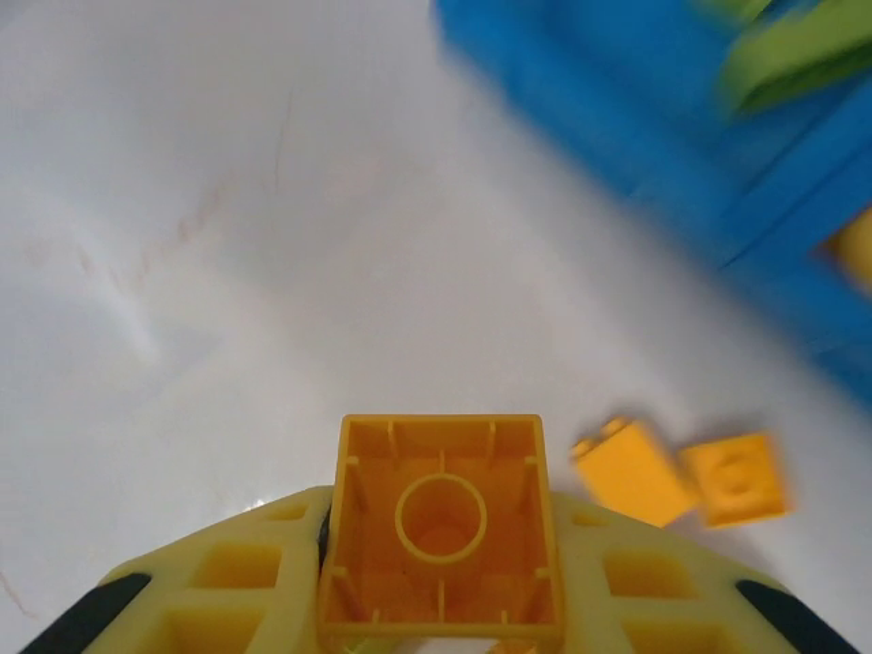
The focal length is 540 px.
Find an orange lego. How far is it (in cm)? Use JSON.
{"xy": [737, 473], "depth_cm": 20.9}
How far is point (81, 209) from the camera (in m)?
0.292
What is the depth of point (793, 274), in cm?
17.3
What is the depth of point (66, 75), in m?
0.308
